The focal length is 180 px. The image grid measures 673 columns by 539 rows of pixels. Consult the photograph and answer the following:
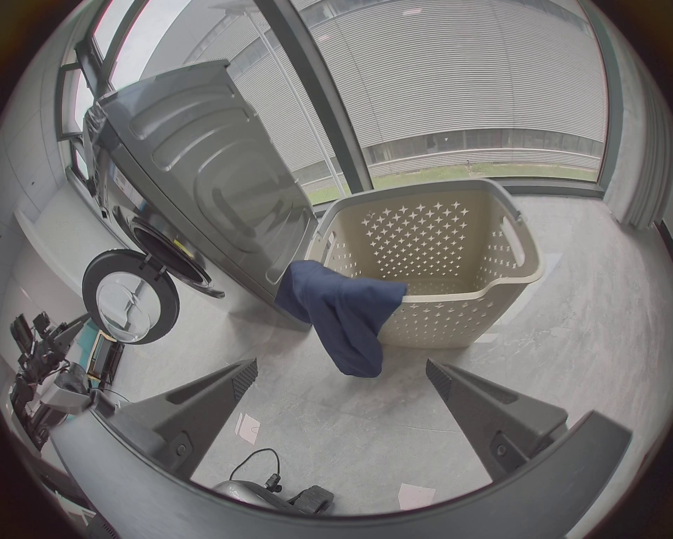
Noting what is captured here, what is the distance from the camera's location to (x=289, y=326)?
610mm

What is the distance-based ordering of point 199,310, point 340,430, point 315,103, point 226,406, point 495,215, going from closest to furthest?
1. point 226,406
2. point 495,215
3. point 340,430
4. point 315,103
5. point 199,310

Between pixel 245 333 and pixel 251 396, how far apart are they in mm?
289

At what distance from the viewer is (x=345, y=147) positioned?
2.168ft

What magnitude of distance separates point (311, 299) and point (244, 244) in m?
0.246

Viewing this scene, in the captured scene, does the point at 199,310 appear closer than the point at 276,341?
No

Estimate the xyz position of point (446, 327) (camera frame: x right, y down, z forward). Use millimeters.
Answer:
(212, 115, 313)

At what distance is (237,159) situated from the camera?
36.4 cm

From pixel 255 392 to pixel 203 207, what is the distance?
632 mm

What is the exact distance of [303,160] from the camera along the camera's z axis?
2.814ft

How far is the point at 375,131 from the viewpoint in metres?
0.684

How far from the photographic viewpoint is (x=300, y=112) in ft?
2.077

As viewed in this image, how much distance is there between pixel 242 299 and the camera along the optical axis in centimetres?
50.2

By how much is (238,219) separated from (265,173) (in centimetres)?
16.8

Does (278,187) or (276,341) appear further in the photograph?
(276,341)

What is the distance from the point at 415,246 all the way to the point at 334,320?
33.0 centimetres

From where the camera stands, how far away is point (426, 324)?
313 mm

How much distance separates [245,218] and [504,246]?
0.554 metres

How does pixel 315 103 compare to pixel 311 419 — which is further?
pixel 315 103

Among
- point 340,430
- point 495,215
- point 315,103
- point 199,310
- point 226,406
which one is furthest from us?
point 199,310

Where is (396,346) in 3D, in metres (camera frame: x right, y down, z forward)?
(0.173, 0.226, 0.491)

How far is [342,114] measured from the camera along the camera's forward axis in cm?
60.9

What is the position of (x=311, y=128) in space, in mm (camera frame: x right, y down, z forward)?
(-118, -636, 696)
